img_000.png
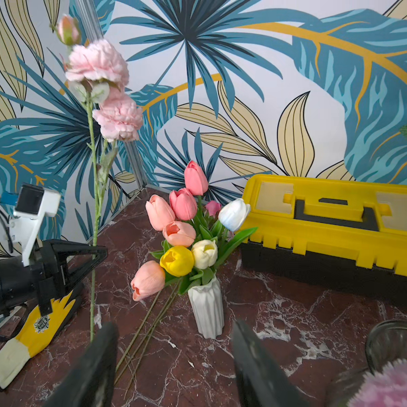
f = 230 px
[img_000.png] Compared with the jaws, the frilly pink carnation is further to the left in the image.
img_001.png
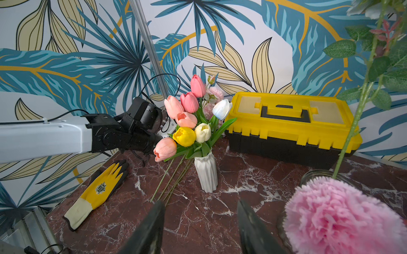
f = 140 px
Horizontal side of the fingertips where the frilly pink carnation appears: right
